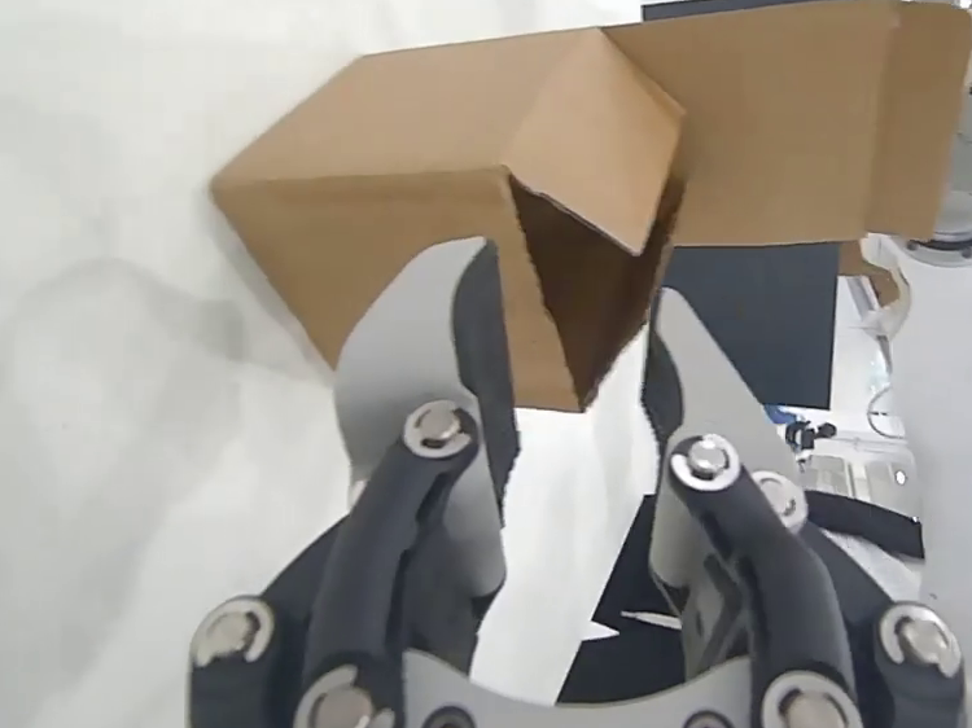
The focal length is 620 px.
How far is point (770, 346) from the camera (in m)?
1.148
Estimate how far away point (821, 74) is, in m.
0.171
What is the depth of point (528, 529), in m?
0.344
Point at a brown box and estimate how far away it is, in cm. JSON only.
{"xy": [590, 149], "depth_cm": 14.9}
